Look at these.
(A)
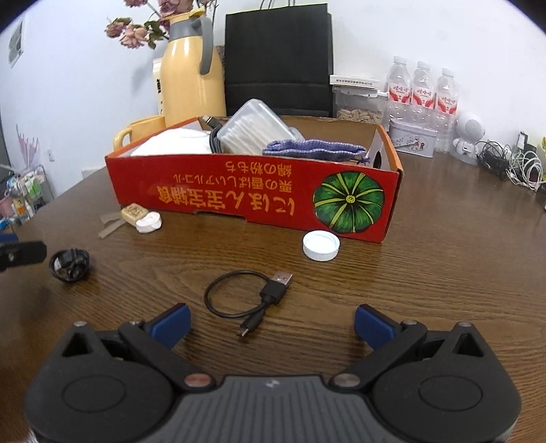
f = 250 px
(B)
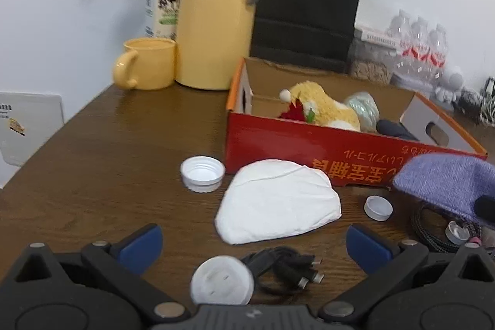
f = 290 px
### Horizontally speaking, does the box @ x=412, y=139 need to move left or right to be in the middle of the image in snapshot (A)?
Left.

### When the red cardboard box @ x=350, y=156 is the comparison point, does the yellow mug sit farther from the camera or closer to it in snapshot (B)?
Farther.

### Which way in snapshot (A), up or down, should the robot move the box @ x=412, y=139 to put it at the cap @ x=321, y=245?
Down.

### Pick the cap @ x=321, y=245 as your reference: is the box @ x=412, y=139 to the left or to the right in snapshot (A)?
Right.

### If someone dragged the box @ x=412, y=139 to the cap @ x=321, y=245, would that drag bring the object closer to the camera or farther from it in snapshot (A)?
Closer.

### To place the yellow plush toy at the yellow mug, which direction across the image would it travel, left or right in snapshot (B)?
Left.

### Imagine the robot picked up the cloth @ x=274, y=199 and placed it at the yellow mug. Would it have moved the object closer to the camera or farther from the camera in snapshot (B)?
Farther.

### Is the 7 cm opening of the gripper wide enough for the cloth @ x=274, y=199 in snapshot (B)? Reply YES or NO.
NO.

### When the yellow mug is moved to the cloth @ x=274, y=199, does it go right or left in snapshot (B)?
Right.

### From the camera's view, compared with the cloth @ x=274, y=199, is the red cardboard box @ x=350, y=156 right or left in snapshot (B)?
Right.

